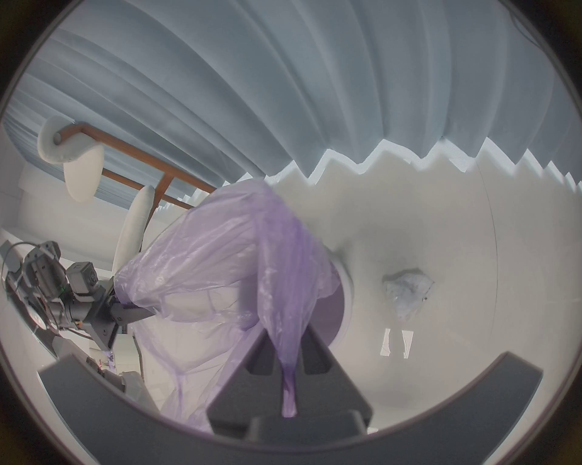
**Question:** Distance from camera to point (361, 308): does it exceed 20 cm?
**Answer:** yes

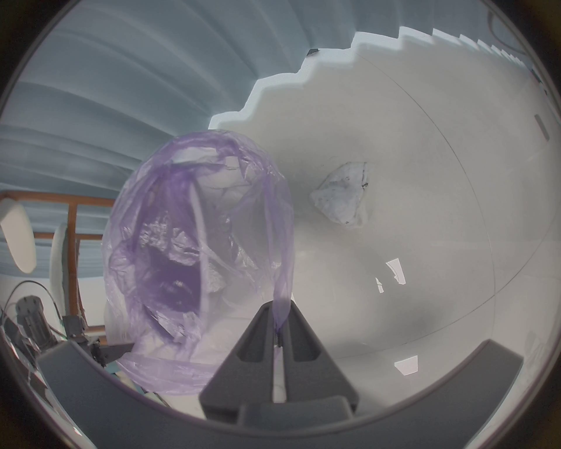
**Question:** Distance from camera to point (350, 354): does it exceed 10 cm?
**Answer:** yes

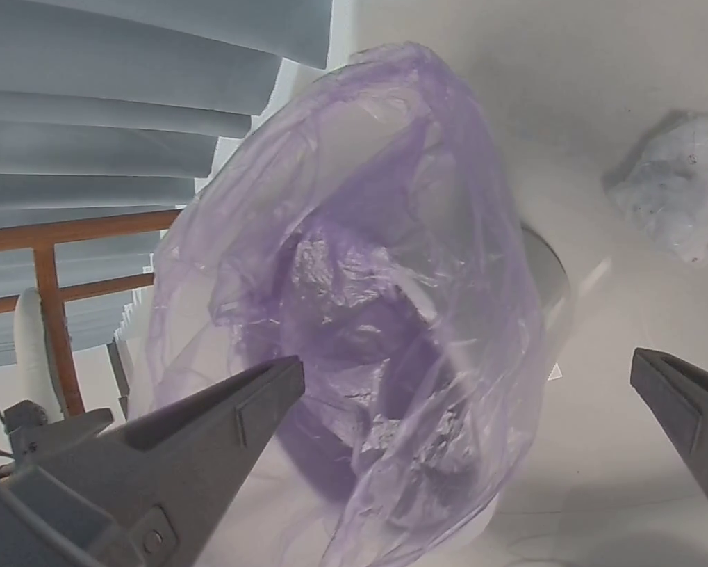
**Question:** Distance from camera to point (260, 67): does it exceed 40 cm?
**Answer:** yes

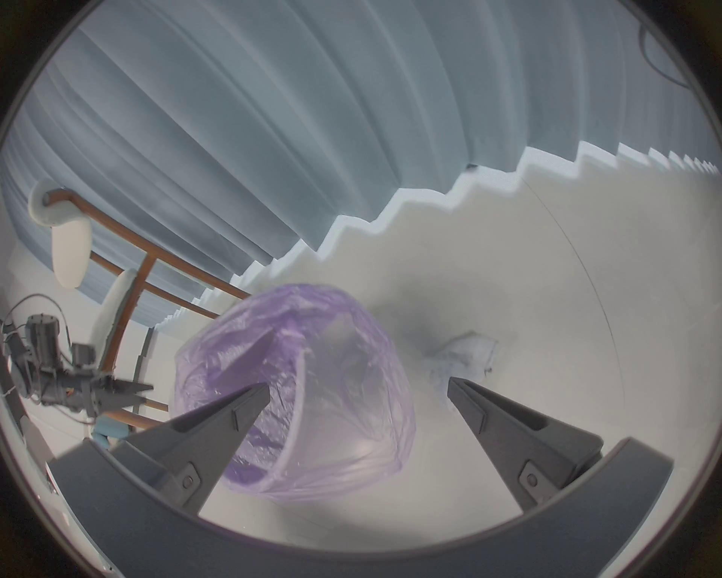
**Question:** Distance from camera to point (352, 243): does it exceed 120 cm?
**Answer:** no

